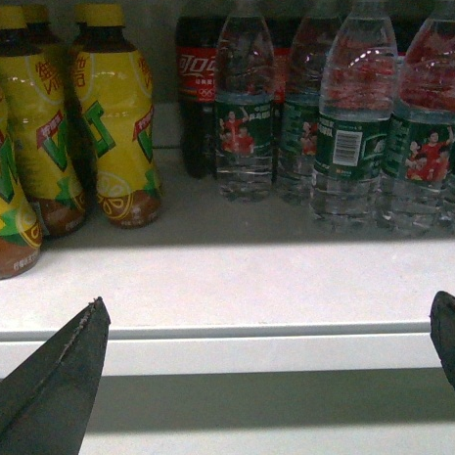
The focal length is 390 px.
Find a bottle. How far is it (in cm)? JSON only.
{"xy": [358, 82], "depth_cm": 32.7}
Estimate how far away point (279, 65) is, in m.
0.402
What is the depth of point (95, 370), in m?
0.090
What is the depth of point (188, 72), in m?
0.446
